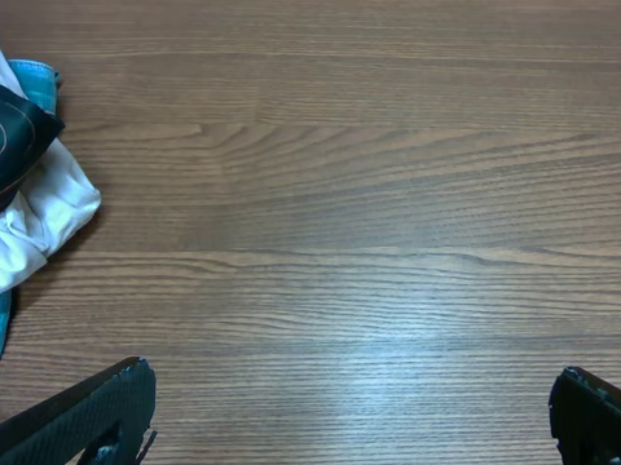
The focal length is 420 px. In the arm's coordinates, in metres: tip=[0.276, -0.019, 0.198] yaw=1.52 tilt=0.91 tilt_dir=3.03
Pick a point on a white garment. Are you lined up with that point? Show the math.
White garment: at (1, 252)
Spot straight below the gripper: (326, 417)
Offset right in the picture ≈ -0.202 m
Offset up in the picture ≈ 0.085 m
Picture right, in the arm's axes = (cos(yaw), sin(yaw)) = (cos(1.52), sin(1.52)) = (0.051, 0.999)
Picture up, in the arm's axes = (-sin(yaw), cos(yaw)) = (-0.999, 0.051)
Move = offset right × picture right + offset up × picture up = -0.202 × (0.051, 0.999) + 0.085 × (-0.999, 0.051) = (-0.095, -0.197) m
New position = tip + move = (0.276, -0.019) + (-0.095, -0.197) = (0.181, -0.216) m
Distance to move = √((-0.095)² + (-0.197)²) = 0.219 m
Lined up (within 0.02 m)? 0.219 ≥ 0.02, so no
